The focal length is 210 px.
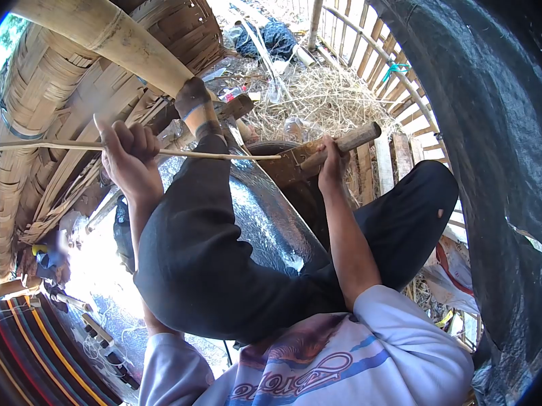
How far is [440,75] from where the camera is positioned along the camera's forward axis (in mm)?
324

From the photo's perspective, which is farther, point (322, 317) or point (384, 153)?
point (384, 153)

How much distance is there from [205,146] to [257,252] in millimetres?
316

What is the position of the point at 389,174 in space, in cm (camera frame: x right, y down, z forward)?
(49.7, -11.9, 76.7)

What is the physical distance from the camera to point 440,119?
0.47 meters

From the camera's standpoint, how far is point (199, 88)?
1.388 feet

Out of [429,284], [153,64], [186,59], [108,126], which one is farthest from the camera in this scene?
[429,284]

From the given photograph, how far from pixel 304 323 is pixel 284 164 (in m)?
0.51

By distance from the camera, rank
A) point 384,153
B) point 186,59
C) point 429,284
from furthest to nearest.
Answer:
point 429,284, point 384,153, point 186,59

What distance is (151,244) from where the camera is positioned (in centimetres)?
16.4

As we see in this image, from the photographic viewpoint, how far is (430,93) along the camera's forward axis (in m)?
0.46

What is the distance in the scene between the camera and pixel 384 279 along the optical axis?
0.34 metres

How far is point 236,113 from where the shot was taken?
0.57m

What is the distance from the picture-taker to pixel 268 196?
55.6 centimetres

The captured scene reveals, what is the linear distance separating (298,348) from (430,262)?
85.4cm

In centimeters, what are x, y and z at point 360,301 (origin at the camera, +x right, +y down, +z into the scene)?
(15.6, 17.2, 31.0)

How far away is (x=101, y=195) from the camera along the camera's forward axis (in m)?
0.65

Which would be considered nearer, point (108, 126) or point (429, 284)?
point (108, 126)

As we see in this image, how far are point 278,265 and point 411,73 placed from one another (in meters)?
0.99

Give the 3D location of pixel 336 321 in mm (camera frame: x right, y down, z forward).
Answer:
(125, 227, 336)

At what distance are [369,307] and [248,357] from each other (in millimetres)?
210

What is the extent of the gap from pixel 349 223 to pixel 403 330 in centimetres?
23.5
